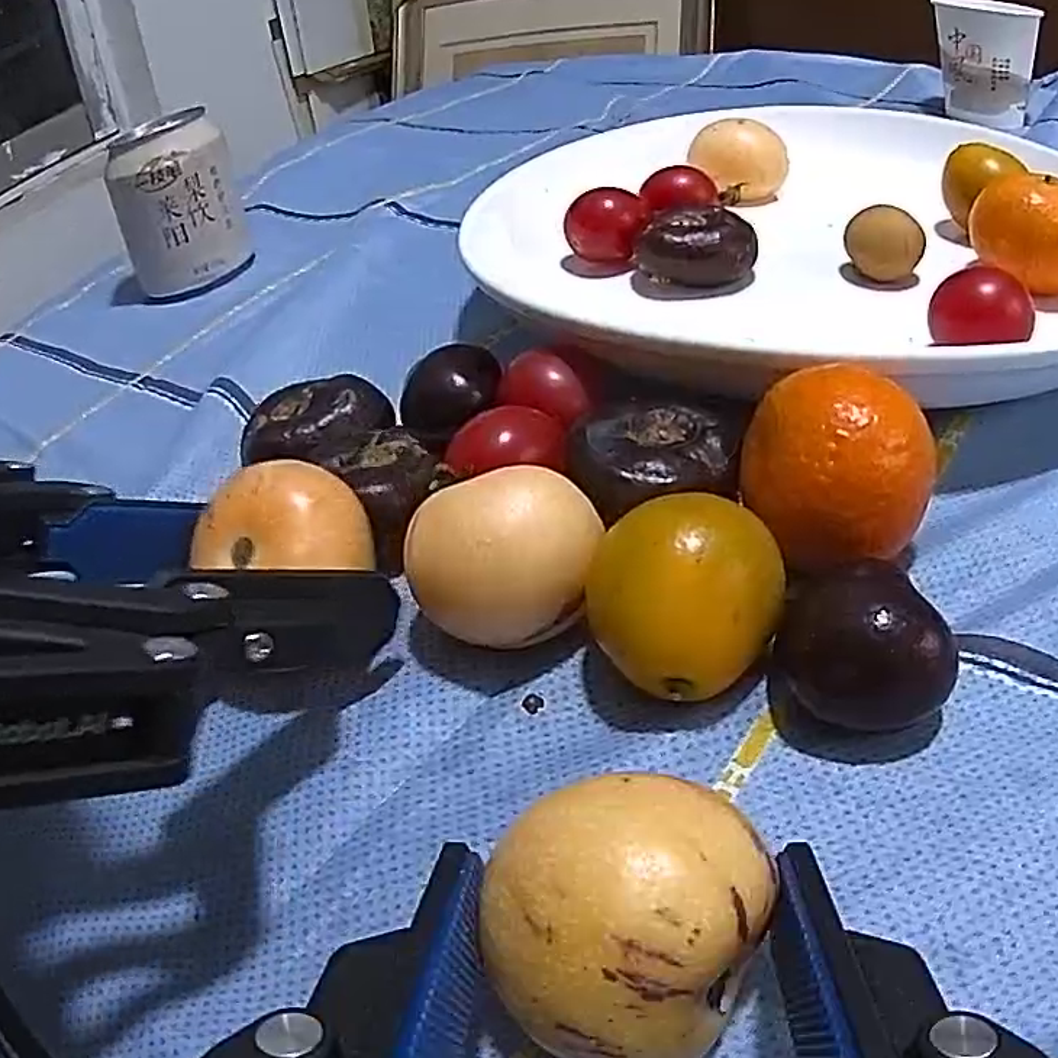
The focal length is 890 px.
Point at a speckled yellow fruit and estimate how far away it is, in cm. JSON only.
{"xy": [628, 894], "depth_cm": 10.2}
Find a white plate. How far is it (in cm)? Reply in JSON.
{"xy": [797, 312], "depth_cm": 26.9}
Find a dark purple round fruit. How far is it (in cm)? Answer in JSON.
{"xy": [338, 410], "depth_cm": 23.3}
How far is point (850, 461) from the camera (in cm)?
16.7
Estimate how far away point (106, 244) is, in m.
1.158
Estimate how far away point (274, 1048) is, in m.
0.073
